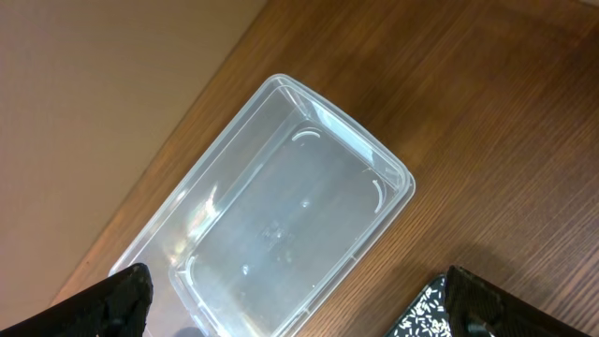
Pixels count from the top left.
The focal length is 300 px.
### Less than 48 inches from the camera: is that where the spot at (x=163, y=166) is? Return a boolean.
True

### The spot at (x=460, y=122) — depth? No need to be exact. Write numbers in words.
Fourteen inches

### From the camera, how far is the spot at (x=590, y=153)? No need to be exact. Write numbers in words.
Twelve inches

